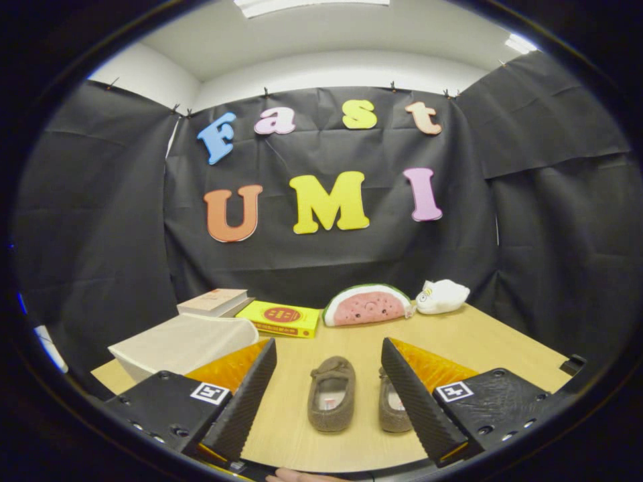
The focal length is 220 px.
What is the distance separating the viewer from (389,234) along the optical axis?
3.159 feet

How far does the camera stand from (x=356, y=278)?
0.967m

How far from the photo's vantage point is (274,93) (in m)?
1.040

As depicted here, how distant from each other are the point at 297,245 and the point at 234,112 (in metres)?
1.085

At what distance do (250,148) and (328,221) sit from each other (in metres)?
0.644

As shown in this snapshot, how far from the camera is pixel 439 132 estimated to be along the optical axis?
95.7 centimetres

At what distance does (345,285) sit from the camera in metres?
0.967

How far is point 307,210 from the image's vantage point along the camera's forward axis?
1.005 meters

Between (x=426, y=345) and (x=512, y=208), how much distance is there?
33.58 inches

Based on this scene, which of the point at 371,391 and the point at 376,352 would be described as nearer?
the point at 371,391

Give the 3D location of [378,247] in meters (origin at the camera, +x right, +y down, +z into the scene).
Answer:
(0.259, 0.033, 0.967)

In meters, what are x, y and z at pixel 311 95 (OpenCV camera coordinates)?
(-0.082, -1.015, 1.016)

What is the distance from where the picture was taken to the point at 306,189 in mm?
1008

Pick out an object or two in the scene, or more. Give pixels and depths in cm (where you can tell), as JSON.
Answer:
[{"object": "pale storage box", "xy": [181, 345]}, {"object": "tan book", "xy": [213, 301], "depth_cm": 65.5}, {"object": "yellow book", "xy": [280, 318], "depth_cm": 63.7}, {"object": "small white plush", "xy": [442, 296], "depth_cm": 61.5}, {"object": "watermelon-slice plush", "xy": [367, 305], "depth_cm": 65.4}, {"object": "wooden table", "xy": [489, 341], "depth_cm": 37.6}]

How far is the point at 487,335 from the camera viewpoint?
410mm

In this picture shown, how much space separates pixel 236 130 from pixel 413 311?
138.7 centimetres

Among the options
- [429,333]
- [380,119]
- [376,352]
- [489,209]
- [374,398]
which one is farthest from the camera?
[380,119]

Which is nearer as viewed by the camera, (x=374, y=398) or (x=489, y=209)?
(x=374, y=398)
